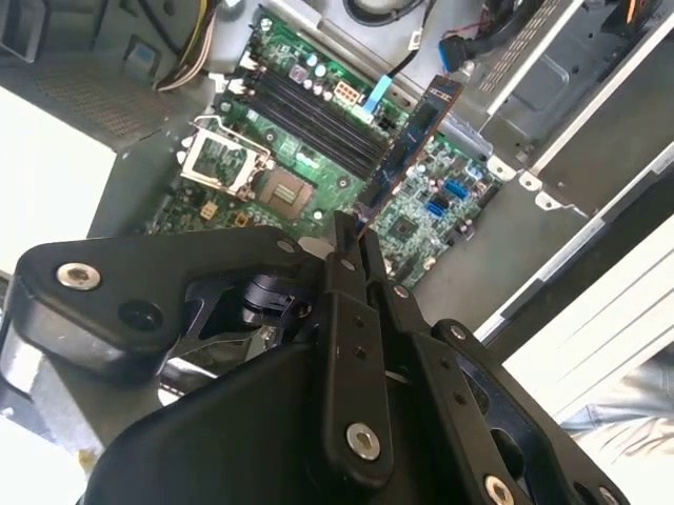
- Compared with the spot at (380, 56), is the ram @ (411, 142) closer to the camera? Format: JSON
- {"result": true}
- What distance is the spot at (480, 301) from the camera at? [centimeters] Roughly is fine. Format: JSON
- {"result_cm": 31}
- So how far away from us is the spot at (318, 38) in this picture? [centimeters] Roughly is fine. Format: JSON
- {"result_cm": 33}
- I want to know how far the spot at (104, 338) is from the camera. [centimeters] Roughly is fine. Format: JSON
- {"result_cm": 6}
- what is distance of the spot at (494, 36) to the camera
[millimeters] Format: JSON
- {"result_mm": 256}
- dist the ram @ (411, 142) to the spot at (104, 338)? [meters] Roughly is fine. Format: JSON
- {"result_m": 0.11}
